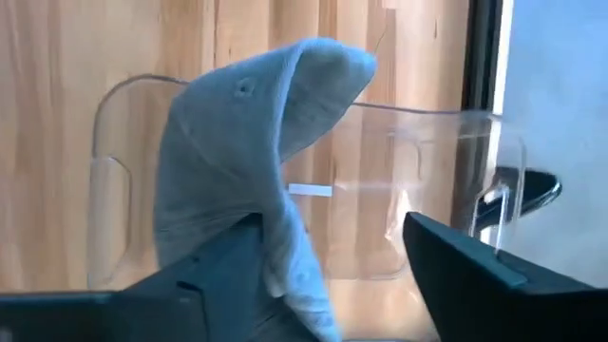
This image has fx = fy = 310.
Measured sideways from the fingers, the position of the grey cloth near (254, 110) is 28 millimeters to the left.
